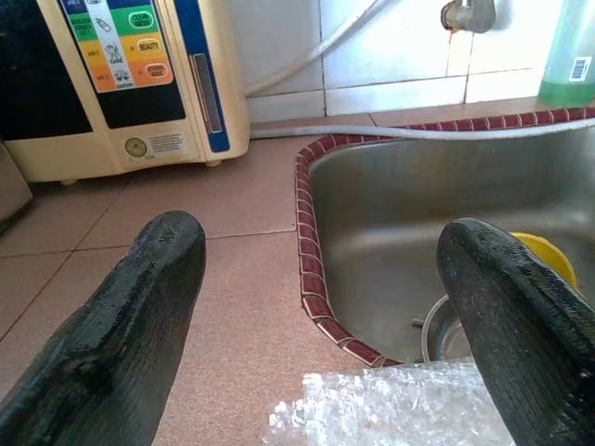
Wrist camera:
In the real scene, the spot at pixel (268,229) and the spot at pixel (321,63) are separated by 277 mm, point to point.
From the spot at pixel (16,57) to the spot at pixel (30,63) it is 10 mm.
Looking through the camera, the spot at pixel (445,406) is about 128 mm away.
The spot at pixel (30,63) lies at roughly 306 mm from the camera.
From where the picture was taken, the spot at pixel (268,229) is about 302 mm away.
From the viewpoint of this photo, the spot at pixel (321,63) is 477 mm away.
Taking depth into account, the spot at pixel (6,270) and the spot at pixel (445,406) are 320 mm apart.
